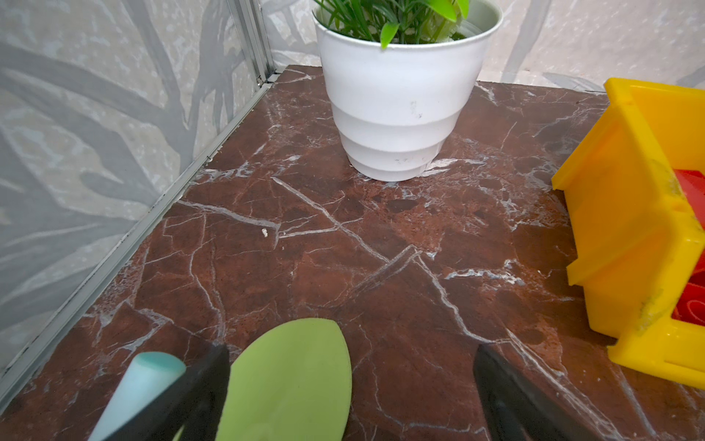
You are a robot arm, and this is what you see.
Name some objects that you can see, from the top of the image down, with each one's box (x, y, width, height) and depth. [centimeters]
1. white plant pot: [314, 0, 188, 182], 16.5 cm
2. green leaf-shaped coaster: [216, 318, 136, 123], 14.4 cm
3. light blue plastic cylinder: [88, 352, 98, 89], 12.3 cm

